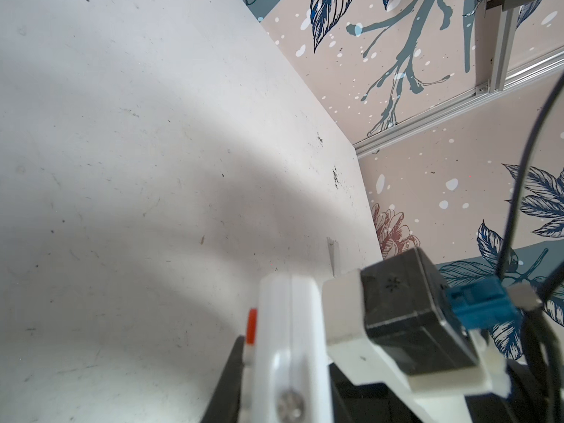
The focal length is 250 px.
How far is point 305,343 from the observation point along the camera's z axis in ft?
0.21

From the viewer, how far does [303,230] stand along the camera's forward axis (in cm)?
37.5

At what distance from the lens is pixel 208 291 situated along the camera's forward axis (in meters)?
0.20

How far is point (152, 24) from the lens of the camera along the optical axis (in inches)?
8.98

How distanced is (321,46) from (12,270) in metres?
0.64

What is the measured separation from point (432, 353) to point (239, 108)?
1.010ft

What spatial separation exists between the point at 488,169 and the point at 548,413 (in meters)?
0.76

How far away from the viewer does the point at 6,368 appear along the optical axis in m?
0.10

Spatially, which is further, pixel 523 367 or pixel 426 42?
pixel 426 42

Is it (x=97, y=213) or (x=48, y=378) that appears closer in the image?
(x=48, y=378)

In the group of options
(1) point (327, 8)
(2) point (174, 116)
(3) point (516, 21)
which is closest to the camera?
(2) point (174, 116)

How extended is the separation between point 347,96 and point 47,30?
2.289 ft

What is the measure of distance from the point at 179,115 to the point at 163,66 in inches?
1.77

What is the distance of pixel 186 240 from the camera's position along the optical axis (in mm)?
196

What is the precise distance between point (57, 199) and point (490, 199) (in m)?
0.88

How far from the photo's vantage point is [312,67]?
619 millimetres

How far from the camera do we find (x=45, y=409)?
0.11m

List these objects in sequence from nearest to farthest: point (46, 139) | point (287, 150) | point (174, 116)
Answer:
point (46, 139) → point (174, 116) → point (287, 150)

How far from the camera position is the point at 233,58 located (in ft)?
1.11

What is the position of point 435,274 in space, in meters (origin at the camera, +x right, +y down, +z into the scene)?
(0.056, 0.021, 0.093)

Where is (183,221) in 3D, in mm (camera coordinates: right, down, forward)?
(-79, 8, 198)

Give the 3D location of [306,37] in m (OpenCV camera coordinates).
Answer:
(0.054, -0.362, 0.548)
